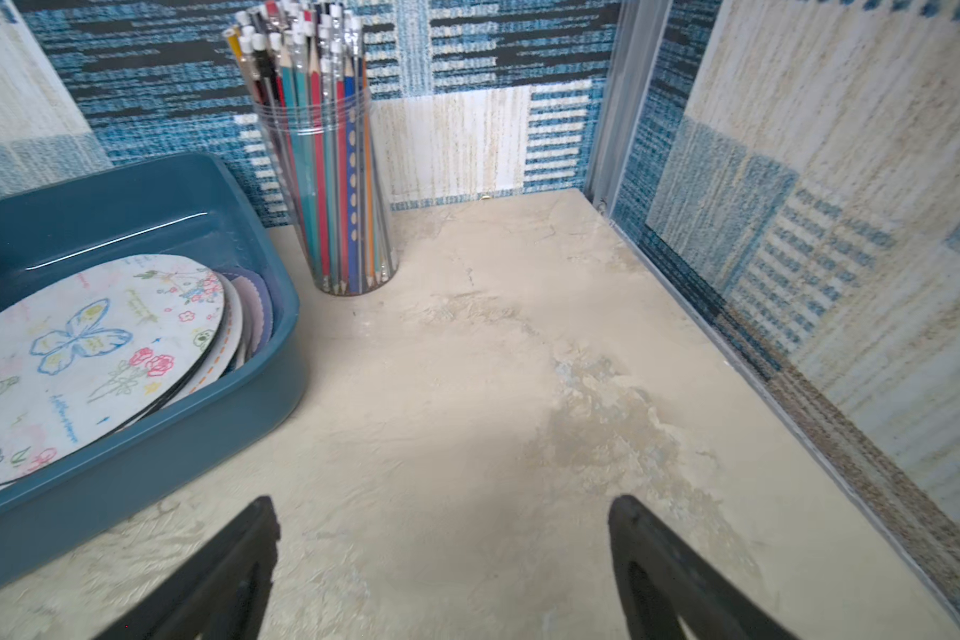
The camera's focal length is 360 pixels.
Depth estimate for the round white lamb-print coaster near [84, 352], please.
24.6 cm

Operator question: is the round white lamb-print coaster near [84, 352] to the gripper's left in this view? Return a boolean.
true

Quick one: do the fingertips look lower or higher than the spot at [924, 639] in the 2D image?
higher

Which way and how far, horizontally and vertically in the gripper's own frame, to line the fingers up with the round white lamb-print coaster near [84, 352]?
left by 24.7 cm, then down by 4.2 cm

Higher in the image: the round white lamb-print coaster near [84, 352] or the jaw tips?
the round white lamb-print coaster near [84, 352]

